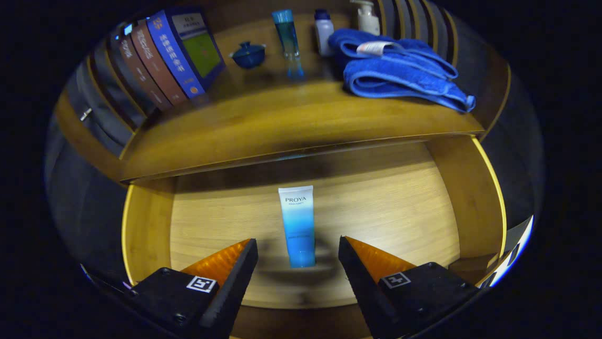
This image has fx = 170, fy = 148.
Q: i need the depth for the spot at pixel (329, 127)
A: About 15.0 centimeters.
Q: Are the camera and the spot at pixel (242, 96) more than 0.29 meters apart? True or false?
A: False.
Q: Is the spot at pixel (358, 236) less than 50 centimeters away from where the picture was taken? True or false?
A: True.
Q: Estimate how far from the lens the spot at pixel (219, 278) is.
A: About 7.2 centimeters.
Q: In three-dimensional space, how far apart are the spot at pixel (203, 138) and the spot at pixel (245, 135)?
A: About 5.5 centimeters.
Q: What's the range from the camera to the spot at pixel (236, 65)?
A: About 30.7 centimeters.
